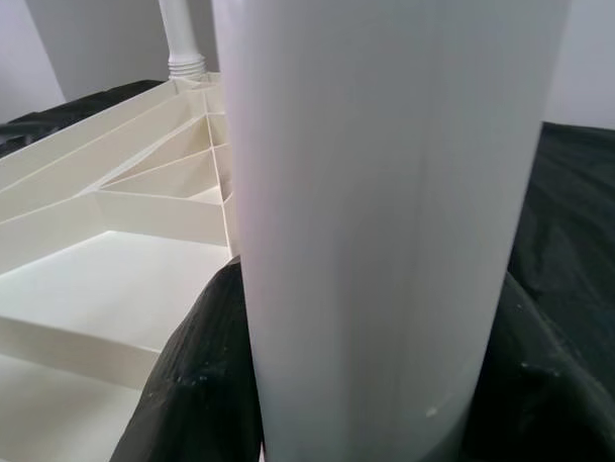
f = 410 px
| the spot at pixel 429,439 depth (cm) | 5.9 |
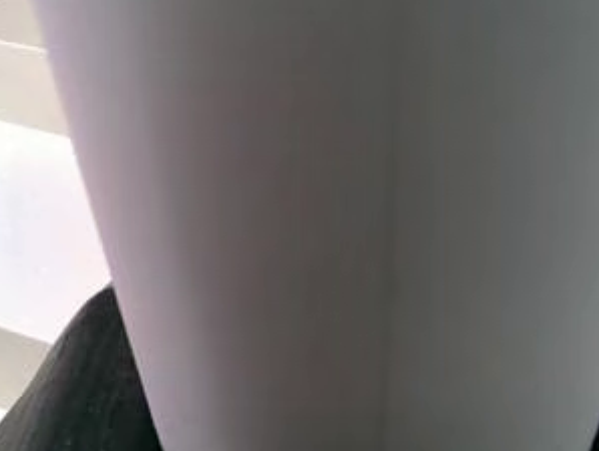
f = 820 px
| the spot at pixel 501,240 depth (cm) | 5.3 |
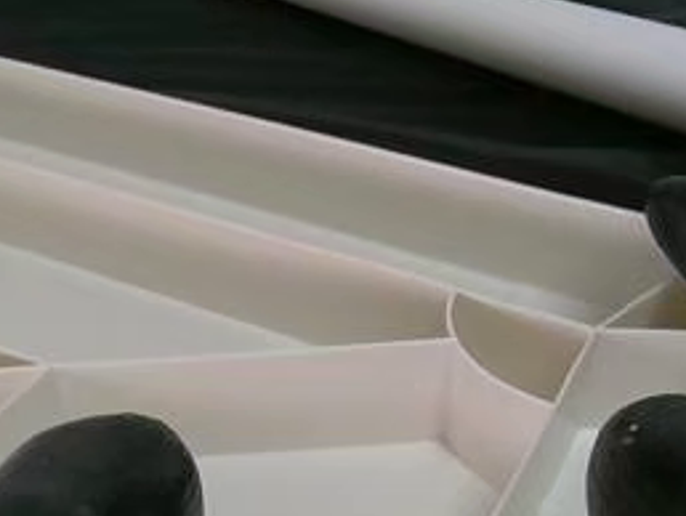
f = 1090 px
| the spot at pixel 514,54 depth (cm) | 40.0 |
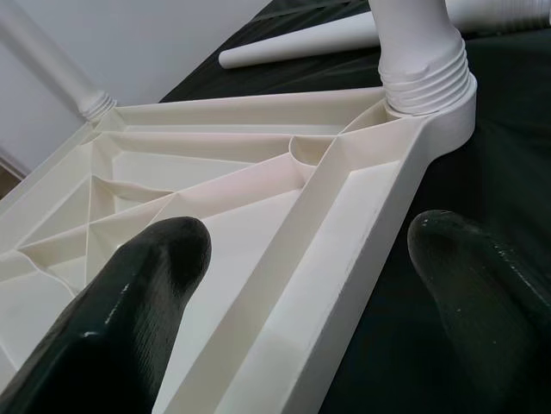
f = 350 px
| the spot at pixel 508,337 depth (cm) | 6.6 |
